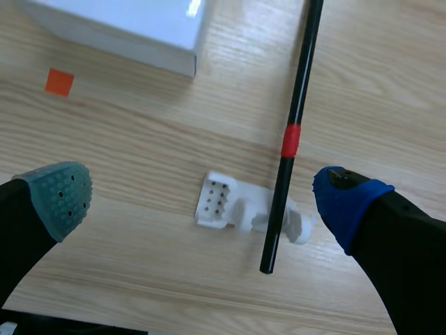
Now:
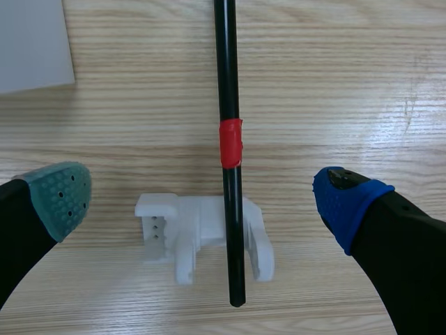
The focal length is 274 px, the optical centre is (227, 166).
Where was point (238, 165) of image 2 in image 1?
[293, 156]
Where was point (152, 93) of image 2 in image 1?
[240, 99]
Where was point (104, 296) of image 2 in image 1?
[140, 257]
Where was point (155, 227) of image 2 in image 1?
[208, 200]
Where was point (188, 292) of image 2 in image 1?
[212, 271]
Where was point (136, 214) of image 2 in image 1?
[209, 177]
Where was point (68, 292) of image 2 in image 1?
[110, 246]
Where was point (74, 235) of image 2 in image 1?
[140, 192]
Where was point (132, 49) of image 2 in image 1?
[237, 69]
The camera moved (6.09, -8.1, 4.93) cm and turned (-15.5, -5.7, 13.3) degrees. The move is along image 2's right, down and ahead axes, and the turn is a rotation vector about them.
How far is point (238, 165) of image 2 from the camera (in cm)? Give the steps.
Match in image 1: (293, 156)
Lens distortion: small
Without the rotation = (293, 156) rotated by (15.5, 5.7, -13.3) degrees = (314, 58)
Disparity in y = 58 - 165 = -107 px
Pixels from centre = 58 - 166 = -108 px
Depth = (focal length * move down - pixels from centre * move ahead) / disparity = (274 * (-8.1) - (-108) * 4.93) / (-107) = (-2219.4 - (-532.44)) / (-107) = -1686.96 / (-107) = 15.8 cm
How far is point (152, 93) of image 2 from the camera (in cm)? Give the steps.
Match in image 1: (240, 99)
Lens distortion: small
Without the rotation = (240, 99) rotated by (15.5, 5.7, -13.3) degrees = (243, 8)
Disparity in x = 243 - 152 = 91 px
Pixels from centre = 243 - 227 = 16 px
Depth = (focal length * move right - pixels from centre * move ahead) / disparity = (274 * 6.09 - 16 * 4.93) / 91 = (1668.66 - 78.88) / 91 = 1589.78 / 91 = 17.5 cm
